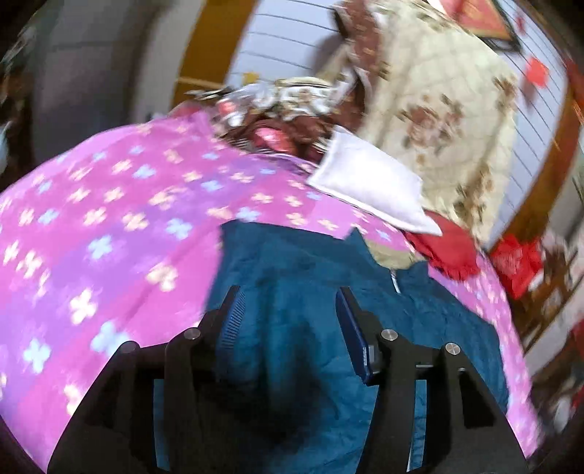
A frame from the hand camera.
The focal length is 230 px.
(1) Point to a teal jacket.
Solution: <310, 278>
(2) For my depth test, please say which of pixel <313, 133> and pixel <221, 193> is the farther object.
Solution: Pixel <313, 133>.
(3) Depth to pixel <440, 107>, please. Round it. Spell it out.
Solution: Sixty-three centimetres.
